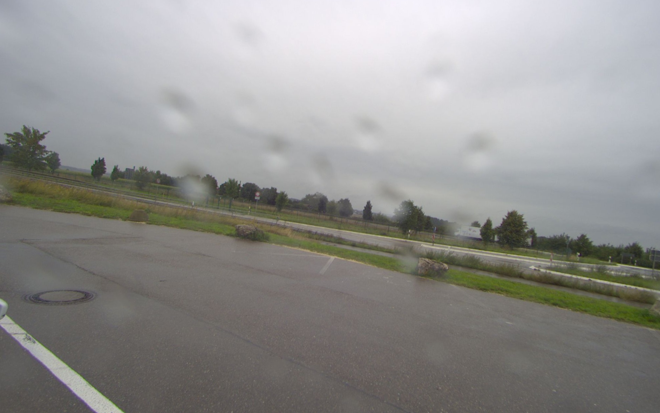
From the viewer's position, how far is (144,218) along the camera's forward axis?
1360 centimetres

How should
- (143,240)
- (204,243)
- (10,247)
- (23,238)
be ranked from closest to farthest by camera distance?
(10,247) < (23,238) < (143,240) < (204,243)

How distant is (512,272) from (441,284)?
47.3 feet

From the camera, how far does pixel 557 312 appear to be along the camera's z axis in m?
7.28

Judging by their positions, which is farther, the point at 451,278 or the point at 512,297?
the point at 451,278

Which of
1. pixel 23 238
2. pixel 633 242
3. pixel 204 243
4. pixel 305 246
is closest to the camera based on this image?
pixel 23 238

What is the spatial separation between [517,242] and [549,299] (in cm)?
4418

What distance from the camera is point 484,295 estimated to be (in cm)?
805

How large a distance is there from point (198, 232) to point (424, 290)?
8574 mm

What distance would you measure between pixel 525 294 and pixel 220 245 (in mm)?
8548

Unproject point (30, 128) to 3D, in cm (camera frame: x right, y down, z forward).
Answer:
(-4481, -1117, 5240)

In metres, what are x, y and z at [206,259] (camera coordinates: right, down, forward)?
(-2.86, 1.19, 8.00)

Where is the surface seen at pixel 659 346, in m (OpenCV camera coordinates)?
(5.48, 2.24, 5.65)

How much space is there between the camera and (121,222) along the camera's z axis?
12.8 m

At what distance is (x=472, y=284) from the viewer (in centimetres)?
916

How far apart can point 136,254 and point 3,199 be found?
9404 millimetres

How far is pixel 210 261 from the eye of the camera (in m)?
7.96

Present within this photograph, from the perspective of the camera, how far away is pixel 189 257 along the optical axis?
798 centimetres

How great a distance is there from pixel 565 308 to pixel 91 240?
11509mm

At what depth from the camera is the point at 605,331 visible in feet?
20.2

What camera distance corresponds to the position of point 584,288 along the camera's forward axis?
18.8 meters

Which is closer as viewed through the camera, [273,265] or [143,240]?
[273,265]

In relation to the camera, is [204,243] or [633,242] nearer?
[204,243]
